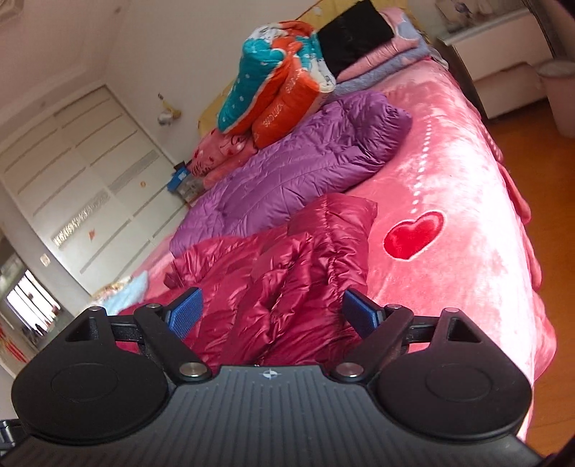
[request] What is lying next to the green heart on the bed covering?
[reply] The heart is red, not green, and a dark red padded item lies next to it.
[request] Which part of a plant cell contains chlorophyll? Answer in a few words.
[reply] The chloroplasts
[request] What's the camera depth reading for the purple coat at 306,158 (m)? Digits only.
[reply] 0.416
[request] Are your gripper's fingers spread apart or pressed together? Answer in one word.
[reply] Apart
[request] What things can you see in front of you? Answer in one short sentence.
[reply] I can see a bed with a pink covering, dark red and purple padded items, a teal and orange bundle, other folded fabrics, a window and my black gripper.
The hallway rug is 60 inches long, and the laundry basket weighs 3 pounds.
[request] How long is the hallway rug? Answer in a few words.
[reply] 60 inches
